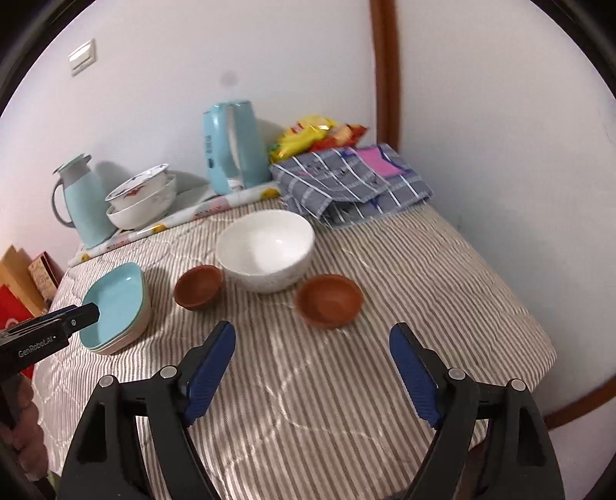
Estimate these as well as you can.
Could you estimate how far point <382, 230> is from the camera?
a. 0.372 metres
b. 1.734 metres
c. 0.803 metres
a
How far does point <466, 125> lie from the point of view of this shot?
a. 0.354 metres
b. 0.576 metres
a
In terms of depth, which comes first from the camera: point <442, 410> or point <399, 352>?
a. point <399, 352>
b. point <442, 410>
b
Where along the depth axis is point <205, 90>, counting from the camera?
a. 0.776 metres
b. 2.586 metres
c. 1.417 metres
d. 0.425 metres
d
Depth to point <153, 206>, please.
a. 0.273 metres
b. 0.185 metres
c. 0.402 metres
c
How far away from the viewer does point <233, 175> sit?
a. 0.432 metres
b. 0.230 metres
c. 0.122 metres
a
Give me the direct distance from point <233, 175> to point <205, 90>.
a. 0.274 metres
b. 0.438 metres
a
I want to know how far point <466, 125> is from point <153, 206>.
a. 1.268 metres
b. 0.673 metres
b
